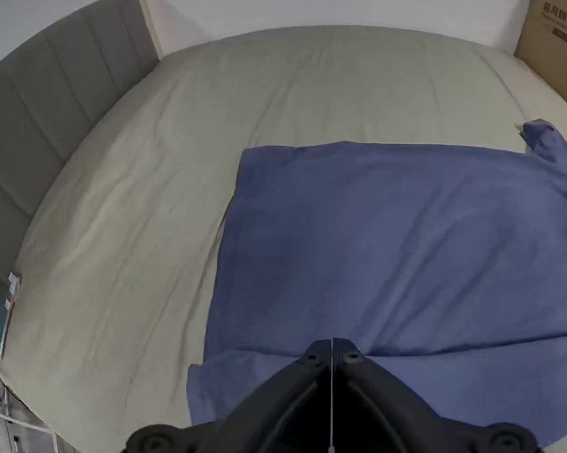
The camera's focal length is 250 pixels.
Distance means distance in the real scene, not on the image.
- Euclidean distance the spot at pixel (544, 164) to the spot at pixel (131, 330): 0.626 m
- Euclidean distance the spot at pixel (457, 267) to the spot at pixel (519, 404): 0.152 m
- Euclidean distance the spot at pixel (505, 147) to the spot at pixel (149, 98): 0.784 m
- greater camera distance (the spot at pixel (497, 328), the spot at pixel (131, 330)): the spot at pixel (131, 330)
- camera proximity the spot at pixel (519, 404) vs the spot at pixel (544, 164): the spot at pixel (519, 404)
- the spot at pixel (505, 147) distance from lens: 0.283 m
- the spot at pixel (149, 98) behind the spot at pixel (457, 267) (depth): 0.359 m
